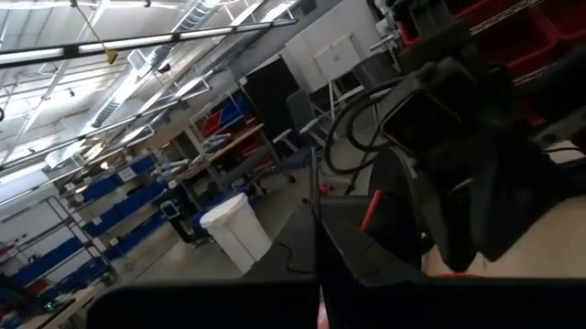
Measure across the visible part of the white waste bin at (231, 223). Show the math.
Physical span ≈ 38.0 cm
Opposite edges: (221, 246), (255, 216)
Span in the image = √((255 - 221)² + (246 - 216)²) = 45 px
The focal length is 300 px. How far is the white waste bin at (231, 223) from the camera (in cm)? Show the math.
Depth = focal length × physical span / span in the image = 300 × 38.0 / 45 = 253.3 cm
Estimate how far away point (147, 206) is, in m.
4.946
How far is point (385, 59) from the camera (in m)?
3.469
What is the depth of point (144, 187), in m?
4.978
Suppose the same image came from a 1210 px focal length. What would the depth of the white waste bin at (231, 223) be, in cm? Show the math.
Depth = focal length × physical span / span in the image = 1210 × 38.0 / 45 = 1021.8 cm
